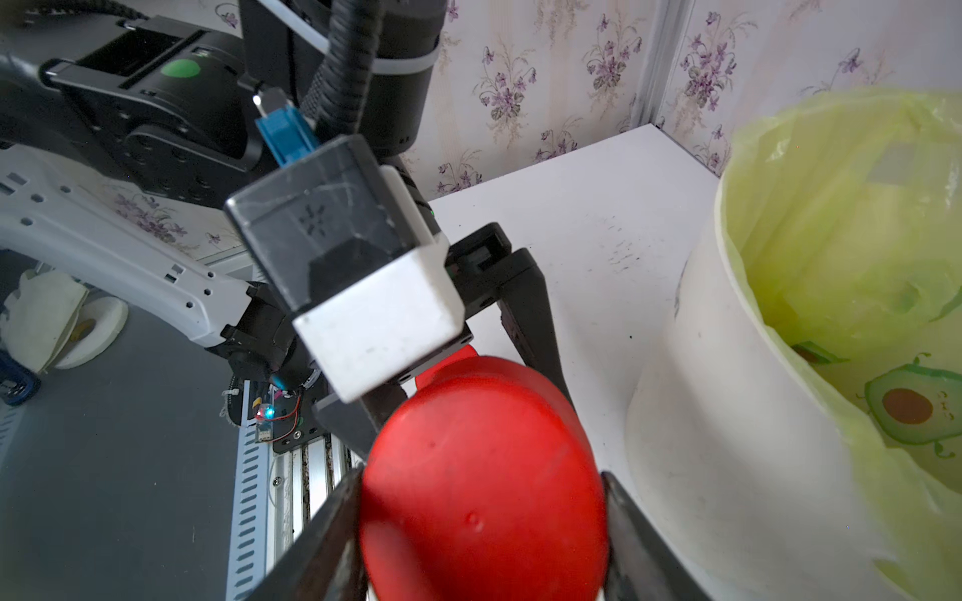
The camera is separated from the red lid at pixel (x=482, y=495) by 8 centimeters.
